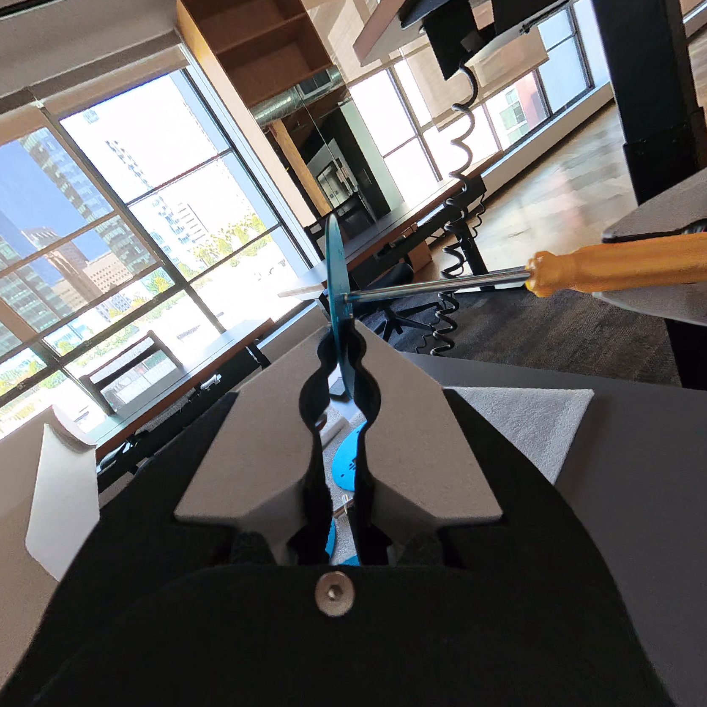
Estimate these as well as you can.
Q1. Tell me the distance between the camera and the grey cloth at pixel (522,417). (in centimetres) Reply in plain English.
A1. The grey cloth at pixel (522,417) sits about 31.8 cm away.

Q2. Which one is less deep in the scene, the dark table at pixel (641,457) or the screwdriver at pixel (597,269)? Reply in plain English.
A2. The screwdriver is closer.

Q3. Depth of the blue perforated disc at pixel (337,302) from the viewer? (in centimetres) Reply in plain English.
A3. The blue perforated disc at pixel (337,302) sits about 12.0 cm away.

